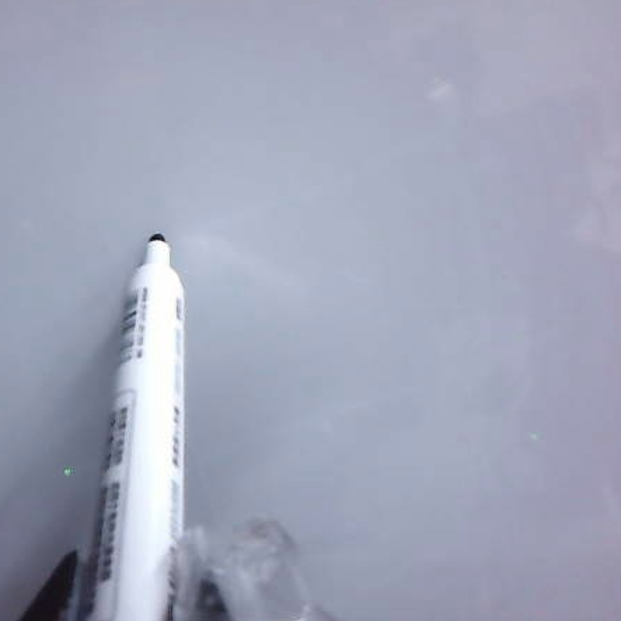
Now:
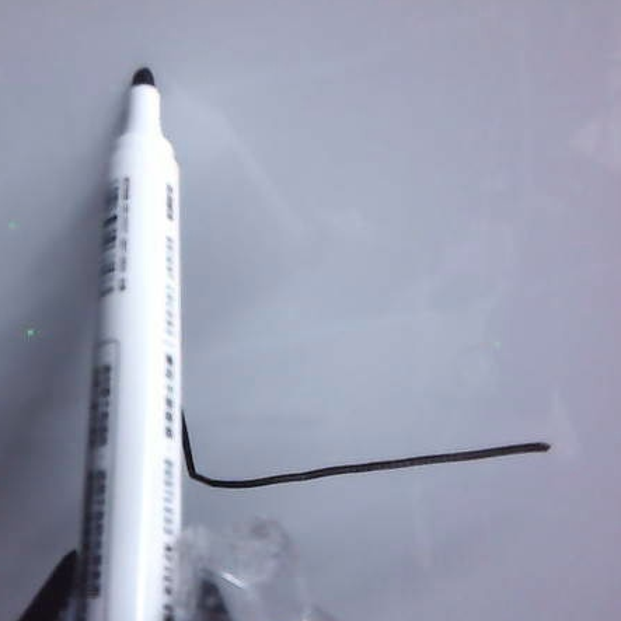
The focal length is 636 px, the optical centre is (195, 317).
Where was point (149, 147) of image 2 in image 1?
[161, 272]
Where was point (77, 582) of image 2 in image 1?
on the gripper
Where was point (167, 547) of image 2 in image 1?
moved
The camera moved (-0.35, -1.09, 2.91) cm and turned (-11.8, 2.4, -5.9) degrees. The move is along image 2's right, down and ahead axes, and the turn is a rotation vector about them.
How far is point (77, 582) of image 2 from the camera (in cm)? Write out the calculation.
Same point in image 1: it moves with the camera, so can't triangulate
Depth ≈ 8.7 cm
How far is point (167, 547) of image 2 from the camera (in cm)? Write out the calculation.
Same point in image 1: it moved, so can't triangulate
Depth ≈ 9.0 cm
